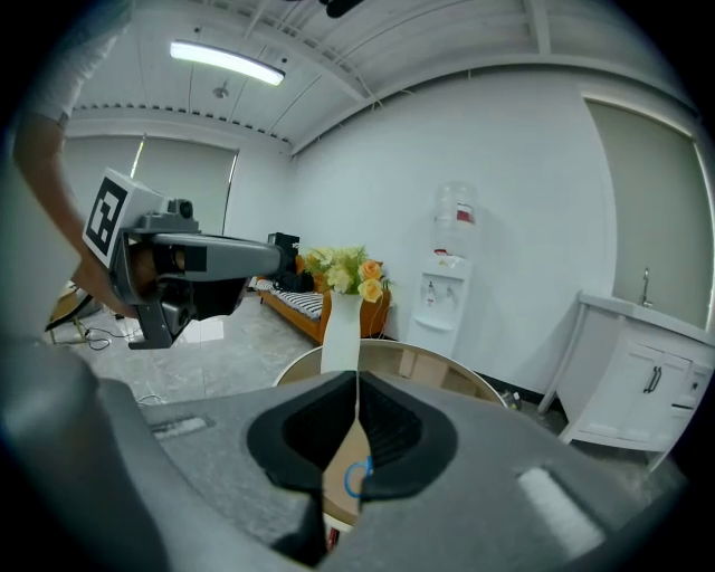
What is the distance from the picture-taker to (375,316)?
1.41 meters

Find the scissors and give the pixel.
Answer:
(355, 477)

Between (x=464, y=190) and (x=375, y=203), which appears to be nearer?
(x=464, y=190)

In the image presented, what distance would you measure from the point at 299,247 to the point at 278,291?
3.926 feet

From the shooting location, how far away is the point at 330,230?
82.44 inches

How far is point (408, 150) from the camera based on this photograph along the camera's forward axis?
1313 mm

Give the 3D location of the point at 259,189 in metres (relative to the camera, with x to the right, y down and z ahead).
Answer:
(-1.804, -1.746, 2.556)

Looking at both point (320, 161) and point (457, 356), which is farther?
point (320, 161)

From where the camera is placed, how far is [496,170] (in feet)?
2.83

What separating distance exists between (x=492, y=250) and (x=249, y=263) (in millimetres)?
1314

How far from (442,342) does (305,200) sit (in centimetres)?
271.5

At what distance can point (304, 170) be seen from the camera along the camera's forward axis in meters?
2.56

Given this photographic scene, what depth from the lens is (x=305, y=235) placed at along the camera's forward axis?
251.3cm

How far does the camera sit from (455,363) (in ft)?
1.74

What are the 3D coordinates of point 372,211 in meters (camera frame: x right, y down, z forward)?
(0.138, -0.752, 1.632)

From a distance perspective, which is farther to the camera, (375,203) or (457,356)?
(375,203)

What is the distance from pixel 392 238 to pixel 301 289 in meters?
1.01

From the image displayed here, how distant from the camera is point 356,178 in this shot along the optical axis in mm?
1760
